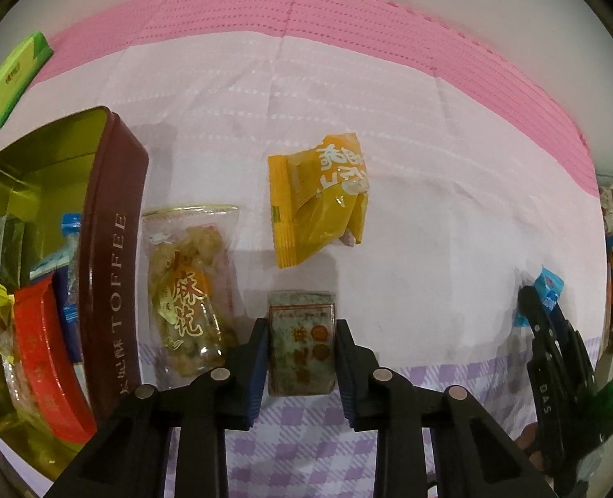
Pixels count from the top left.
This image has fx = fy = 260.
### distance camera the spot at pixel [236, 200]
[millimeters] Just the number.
138

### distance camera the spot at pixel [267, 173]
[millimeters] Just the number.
147

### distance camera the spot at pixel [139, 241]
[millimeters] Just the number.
123

